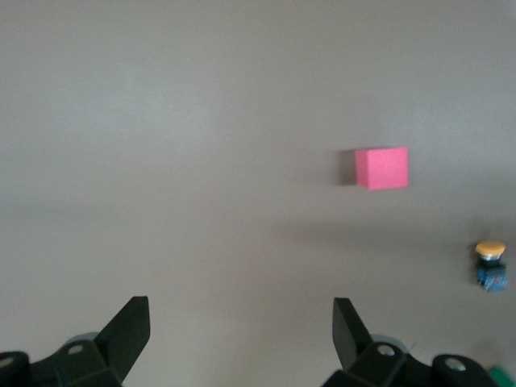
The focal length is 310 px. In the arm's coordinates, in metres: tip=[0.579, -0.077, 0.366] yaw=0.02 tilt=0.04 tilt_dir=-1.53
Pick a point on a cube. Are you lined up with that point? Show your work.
Cube: at (382, 167)
Going straight down, the gripper lands at: (254, 204)
Offset right in the picture: about 0.192 m
Offset up in the picture: about 0.063 m
Picture right, in the arm's axes = (cos(yaw), sin(yaw)) = (cos(0.02), sin(0.02)) = (1.000, 0.020)
Picture up, in the arm's axes = (-sin(yaw), cos(yaw)) = (-0.020, 1.000)
Move = offset right * picture right + offset up * picture up = 0.192 * (1.000, 0.020) + 0.063 * (-0.020, 1.000) = (0.191, 0.067) m
New position = tip + move = (0.579, -0.077) + (0.191, 0.067) = (0.770, -0.010) m
Length of the move = sqrt(0.191^2 + 0.067^2) = 0.202 m
Lined up (within 0.02 m)? 0.202 >= 0.02, so no
